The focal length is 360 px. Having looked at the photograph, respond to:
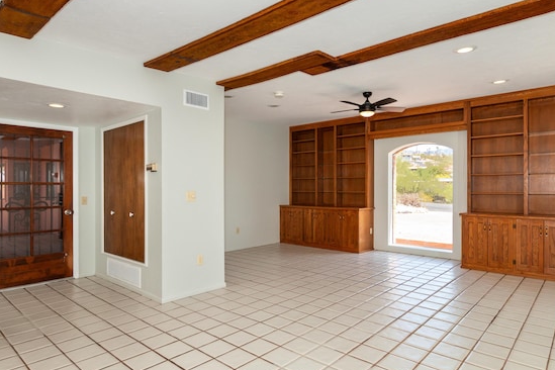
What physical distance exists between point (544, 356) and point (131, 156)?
15.6ft

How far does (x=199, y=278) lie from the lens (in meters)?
4.53

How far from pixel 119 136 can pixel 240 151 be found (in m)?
2.92

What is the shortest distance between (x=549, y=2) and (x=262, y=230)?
640 cm

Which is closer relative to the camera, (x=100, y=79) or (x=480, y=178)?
(x=100, y=79)

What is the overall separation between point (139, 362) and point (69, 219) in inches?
131

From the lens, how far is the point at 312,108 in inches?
256

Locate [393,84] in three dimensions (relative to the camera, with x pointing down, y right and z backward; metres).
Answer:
(-1.37, 1.59, -4.87)

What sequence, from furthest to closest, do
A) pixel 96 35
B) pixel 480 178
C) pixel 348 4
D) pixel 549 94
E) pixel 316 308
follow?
pixel 480 178
pixel 549 94
pixel 316 308
pixel 96 35
pixel 348 4

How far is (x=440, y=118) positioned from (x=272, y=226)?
4.20m

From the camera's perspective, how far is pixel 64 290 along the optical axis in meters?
4.68

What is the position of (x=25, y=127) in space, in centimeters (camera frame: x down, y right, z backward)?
(-76, -333, -489)

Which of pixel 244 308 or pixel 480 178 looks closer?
pixel 244 308

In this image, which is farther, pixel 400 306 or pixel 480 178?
pixel 480 178

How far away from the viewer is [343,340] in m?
3.11

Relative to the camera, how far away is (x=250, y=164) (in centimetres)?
777

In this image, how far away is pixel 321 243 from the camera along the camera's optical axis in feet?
25.1

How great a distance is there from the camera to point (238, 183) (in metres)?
7.54

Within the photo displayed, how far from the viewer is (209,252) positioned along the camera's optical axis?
15.2 feet

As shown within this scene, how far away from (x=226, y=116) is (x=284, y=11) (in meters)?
4.66

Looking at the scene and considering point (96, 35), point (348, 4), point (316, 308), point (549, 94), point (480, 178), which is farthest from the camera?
point (480, 178)

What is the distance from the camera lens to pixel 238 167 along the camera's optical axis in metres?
7.55

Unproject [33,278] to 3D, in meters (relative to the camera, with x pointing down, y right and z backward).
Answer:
(1.26, -3.28, -4.95)
